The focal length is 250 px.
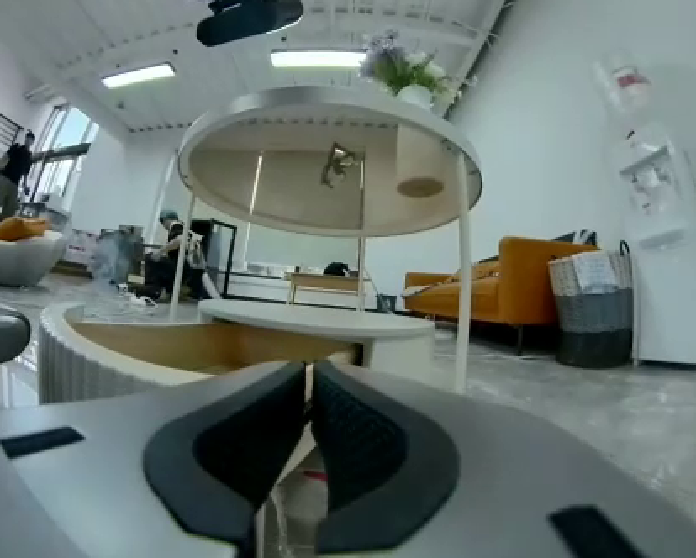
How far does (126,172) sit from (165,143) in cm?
93.0

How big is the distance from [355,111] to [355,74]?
126.52 inches

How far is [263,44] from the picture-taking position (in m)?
1.980

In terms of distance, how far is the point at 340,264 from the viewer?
3.512 m

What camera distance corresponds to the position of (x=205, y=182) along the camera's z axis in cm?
44.5

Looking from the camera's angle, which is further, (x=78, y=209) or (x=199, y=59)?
(x=78, y=209)

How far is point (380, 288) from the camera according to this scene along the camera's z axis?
141.41 inches

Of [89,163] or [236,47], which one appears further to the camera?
[89,163]

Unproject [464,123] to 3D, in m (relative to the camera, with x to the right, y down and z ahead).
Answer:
(1.437, -1.774, 2.570)

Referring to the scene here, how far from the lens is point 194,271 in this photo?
2341 millimetres

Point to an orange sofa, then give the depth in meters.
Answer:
(516, 274), 1.083 meters

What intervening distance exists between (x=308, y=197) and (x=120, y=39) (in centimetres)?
372.3

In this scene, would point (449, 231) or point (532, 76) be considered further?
point (449, 231)

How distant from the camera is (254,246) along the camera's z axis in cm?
365.5

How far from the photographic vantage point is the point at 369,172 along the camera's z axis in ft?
1.445

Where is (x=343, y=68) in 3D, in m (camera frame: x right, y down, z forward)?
(0.015, -2.464, 2.390)

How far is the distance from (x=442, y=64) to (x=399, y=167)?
3.066 metres

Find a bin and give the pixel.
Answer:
(595, 315)

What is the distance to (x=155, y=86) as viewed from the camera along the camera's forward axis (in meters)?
2.351
